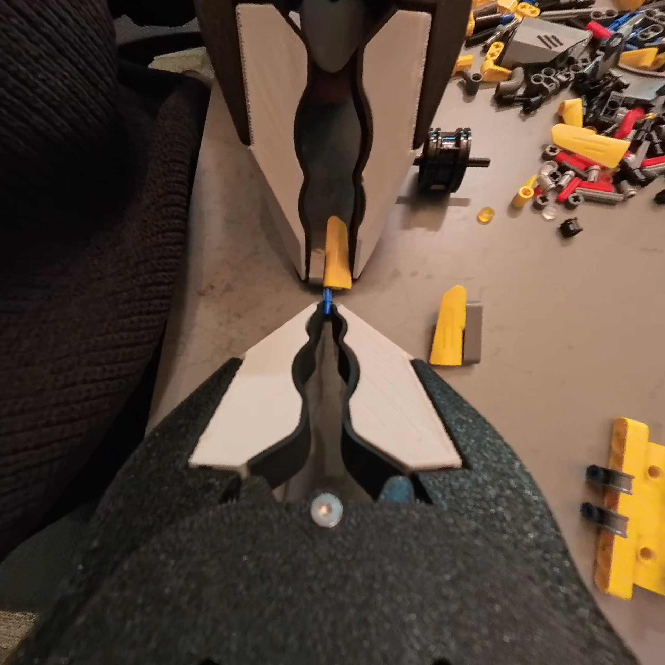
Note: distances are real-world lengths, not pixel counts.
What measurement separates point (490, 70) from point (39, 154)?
0.790ft

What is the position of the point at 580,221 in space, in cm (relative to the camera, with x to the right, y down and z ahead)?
(13.7, -6.1, 15.4)

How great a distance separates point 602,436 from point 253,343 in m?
0.18

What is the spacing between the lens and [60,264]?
11.5 cm

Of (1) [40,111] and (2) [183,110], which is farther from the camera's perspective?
(2) [183,110]

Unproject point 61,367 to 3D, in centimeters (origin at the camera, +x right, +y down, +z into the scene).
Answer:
(-10.3, 1.3, 10.6)

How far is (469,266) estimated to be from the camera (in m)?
0.15

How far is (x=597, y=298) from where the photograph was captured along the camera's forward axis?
0.14 metres

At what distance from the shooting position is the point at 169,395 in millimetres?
154

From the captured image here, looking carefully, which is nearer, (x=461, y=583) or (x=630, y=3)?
(x=461, y=583)

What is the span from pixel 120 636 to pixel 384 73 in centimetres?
16.3

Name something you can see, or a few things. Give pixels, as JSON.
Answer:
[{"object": "blue pin", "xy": [327, 300]}]

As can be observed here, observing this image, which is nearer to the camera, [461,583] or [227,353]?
[461,583]

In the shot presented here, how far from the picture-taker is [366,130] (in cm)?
11.8

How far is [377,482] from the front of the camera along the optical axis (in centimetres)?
7.4

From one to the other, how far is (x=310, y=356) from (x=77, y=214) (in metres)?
0.12

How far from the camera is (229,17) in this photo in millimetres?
96

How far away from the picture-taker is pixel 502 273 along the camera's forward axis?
0.499 feet
